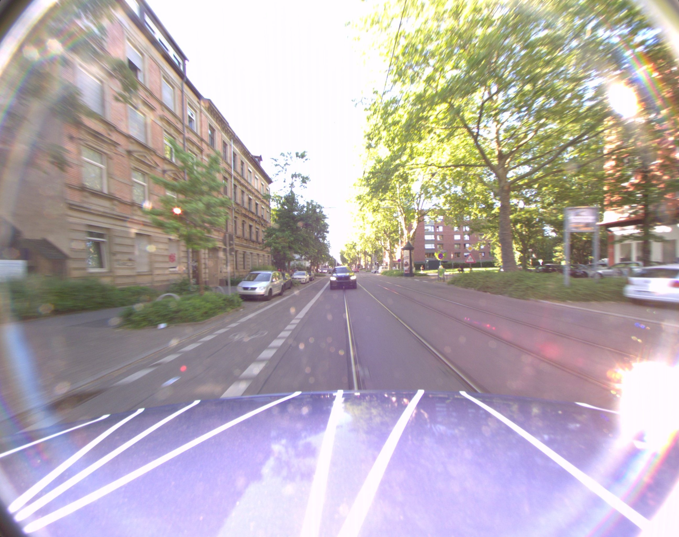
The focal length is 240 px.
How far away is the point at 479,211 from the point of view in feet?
90.9

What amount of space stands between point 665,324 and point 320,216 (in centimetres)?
2093

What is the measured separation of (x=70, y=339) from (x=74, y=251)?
606 cm

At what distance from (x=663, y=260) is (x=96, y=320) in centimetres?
3197

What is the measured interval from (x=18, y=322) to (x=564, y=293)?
18680 millimetres

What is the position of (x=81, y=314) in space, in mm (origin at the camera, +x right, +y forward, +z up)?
(-9193, 8446, -1525)

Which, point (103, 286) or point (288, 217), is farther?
point (288, 217)

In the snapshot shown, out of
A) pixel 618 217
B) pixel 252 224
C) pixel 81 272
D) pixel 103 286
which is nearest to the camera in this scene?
pixel 103 286

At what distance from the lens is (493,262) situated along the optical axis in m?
71.9

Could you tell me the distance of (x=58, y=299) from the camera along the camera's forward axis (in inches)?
304

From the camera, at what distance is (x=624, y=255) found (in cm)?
1983

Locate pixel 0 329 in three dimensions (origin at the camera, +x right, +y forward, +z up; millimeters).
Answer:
(-9174, 6435, -1563)

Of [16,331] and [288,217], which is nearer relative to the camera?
[16,331]

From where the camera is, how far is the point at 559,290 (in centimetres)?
1012

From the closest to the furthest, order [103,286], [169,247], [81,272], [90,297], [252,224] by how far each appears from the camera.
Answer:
[90,297] < [103,286] < [81,272] < [169,247] < [252,224]

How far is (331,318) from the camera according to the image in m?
7.82

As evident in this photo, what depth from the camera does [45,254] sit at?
8962 millimetres

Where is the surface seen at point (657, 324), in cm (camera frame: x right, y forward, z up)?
(873, 658, -147)

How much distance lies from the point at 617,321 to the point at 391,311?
21.6 ft

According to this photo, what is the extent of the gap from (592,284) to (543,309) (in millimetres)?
3552

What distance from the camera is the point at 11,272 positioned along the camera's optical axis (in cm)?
776

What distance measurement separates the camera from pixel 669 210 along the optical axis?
1558 centimetres

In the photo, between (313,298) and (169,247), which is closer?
(313,298)
